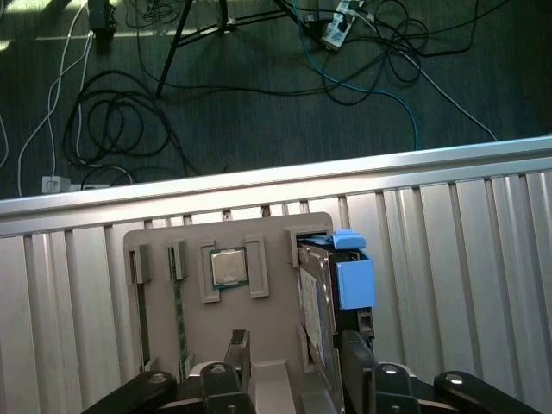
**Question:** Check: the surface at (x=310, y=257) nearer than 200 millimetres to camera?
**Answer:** no

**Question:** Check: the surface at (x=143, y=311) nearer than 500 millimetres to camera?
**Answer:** yes

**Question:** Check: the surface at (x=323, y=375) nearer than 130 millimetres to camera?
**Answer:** no

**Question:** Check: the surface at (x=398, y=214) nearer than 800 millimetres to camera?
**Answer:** yes

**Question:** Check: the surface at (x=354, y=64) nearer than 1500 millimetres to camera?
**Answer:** yes

